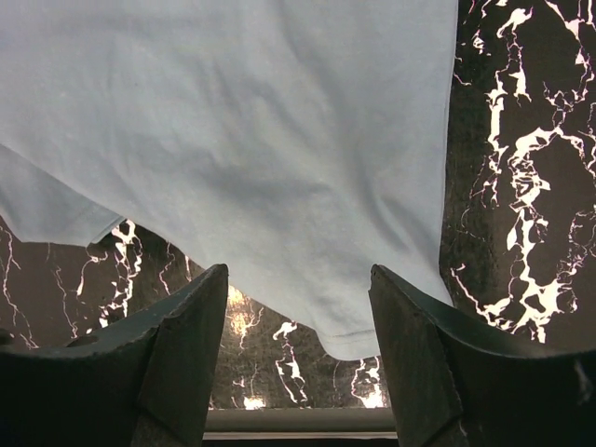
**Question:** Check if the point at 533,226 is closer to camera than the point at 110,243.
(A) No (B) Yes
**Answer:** B

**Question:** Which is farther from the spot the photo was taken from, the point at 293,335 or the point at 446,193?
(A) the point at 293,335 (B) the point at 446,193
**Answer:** A

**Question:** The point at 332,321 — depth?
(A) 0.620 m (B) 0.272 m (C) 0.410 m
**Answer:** B

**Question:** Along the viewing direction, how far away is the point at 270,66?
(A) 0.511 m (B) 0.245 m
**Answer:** B

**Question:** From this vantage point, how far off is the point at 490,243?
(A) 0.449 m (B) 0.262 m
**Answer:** B

